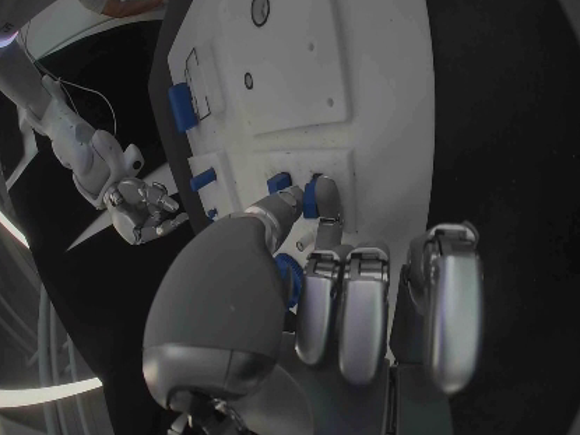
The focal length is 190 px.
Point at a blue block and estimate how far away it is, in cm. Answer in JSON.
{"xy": [180, 95], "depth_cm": 22.7}
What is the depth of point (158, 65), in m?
0.334
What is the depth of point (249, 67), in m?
0.134
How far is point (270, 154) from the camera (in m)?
0.162
